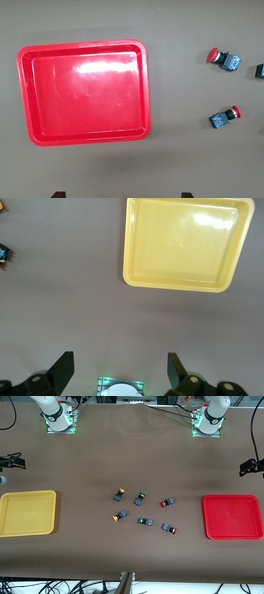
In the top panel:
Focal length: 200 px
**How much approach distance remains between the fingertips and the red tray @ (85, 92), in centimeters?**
38.3 cm

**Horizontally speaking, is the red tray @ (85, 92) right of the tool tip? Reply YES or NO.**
NO

